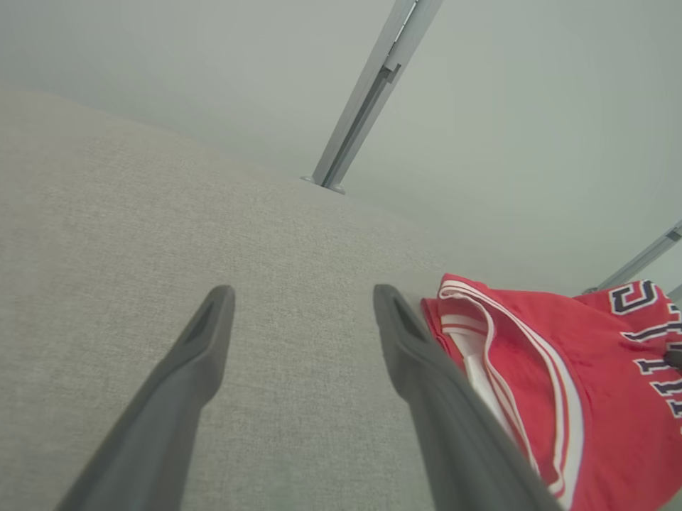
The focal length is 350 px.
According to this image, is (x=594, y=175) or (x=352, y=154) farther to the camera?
(x=594, y=175)

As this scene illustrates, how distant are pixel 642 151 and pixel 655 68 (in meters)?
0.205

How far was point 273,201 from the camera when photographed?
0.348 meters

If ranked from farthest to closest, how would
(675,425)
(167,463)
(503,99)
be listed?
(503,99), (675,425), (167,463)

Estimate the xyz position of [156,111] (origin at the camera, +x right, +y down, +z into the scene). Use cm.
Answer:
(-34.3, -27.0, 62.7)

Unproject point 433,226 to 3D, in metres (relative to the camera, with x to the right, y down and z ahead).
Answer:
(0.244, -0.075, 0.948)

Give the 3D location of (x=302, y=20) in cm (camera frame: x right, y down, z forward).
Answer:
(-6.6, -39.9, 59.6)

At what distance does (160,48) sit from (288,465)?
66.9 centimetres

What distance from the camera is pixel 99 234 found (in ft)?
0.689

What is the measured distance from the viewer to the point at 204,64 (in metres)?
0.599

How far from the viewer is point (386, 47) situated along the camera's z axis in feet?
2.142

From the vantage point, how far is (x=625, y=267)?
1.174m

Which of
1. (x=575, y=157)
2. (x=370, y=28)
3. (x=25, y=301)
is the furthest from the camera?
(x=575, y=157)

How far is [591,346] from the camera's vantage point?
0.288m

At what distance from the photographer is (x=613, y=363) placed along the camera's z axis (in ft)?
0.925

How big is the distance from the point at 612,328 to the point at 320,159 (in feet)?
1.984

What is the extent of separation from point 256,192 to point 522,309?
266mm

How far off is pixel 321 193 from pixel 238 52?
363mm

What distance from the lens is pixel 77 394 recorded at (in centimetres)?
14.2

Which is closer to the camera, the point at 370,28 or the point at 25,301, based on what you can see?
the point at 25,301

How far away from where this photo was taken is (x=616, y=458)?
242 millimetres

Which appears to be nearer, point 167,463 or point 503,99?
point 167,463

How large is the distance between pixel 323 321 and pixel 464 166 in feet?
2.339
